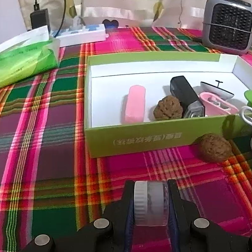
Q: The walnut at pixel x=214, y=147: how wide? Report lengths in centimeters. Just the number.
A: 3.0
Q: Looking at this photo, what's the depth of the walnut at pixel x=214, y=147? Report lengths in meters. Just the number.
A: 0.158
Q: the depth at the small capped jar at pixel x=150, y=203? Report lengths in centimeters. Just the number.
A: 10.0
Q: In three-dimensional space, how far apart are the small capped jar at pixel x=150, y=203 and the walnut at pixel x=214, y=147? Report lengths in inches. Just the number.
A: 3.3
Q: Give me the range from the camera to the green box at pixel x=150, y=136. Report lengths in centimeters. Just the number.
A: 16.3
